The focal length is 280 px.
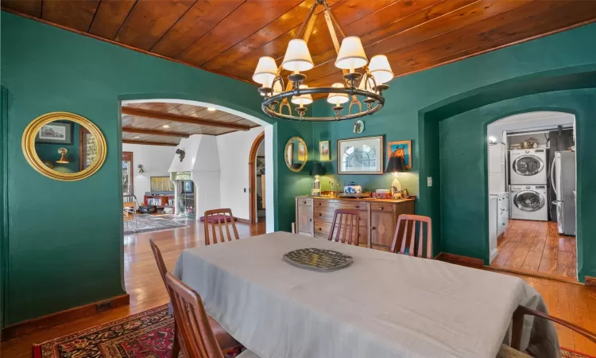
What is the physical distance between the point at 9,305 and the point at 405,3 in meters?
3.81

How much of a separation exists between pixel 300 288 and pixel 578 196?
3709mm

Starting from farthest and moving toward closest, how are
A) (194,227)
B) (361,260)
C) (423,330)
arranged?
(194,227) → (361,260) → (423,330)

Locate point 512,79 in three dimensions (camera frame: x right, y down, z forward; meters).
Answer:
(2.15, -0.99, 2.78)

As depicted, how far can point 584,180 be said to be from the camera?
10.2 ft

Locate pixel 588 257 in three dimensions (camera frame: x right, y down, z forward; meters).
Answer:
(3.21, 0.87, 3.06)

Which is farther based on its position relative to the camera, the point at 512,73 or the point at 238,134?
the point at 238,134

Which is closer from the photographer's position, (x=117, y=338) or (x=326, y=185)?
(x=117, y=338)

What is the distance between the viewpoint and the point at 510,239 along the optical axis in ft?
17.1

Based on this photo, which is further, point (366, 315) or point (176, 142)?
point (176, 142)

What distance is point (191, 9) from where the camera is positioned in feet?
6.92

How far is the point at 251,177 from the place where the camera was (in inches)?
281

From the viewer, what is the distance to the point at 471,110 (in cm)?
382

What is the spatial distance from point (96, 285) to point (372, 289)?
8.49 ft

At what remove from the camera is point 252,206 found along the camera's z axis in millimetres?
7188

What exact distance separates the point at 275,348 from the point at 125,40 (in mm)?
2906

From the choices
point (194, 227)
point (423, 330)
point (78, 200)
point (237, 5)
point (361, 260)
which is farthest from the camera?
point (194, 227)

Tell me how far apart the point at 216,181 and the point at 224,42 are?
235 inches

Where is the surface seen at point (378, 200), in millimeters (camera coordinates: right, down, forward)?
(979, 265, 3357)

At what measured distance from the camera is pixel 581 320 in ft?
7.73

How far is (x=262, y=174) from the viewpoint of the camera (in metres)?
8.32

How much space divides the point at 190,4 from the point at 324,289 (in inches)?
85.0

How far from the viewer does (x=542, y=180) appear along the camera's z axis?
23.7 ft
